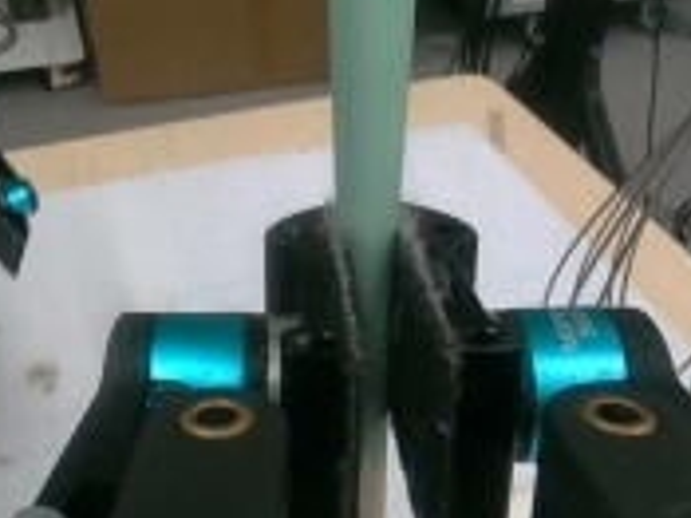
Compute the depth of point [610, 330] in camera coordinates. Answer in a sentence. The camera sees point [610, 330] at a depth of 86 millimetres.
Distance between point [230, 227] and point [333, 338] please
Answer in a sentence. The straight-line distance between point [230, 227] and point [333, 338] is 476 millimetres.
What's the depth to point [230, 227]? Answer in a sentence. Point [230, 227] appears at a camera distance of 552 millimetres.
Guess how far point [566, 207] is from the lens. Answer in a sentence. The camera is separated from point [566, 207] by 602 millimetres.
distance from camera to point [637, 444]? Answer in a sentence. The range from the camera to point [637, 444] is 68 millimetres.
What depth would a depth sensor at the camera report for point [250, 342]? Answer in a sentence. The z-distance from the camera to point [250, 342] is 83 millimetres.
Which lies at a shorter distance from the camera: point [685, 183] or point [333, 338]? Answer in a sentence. Out of point [685, 183] and point [333, 338], closest to the camera is point [333, 338].
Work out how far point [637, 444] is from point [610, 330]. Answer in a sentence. A string stretched from point [637, 444] to point [610, 330] would measure 20 millimetres.
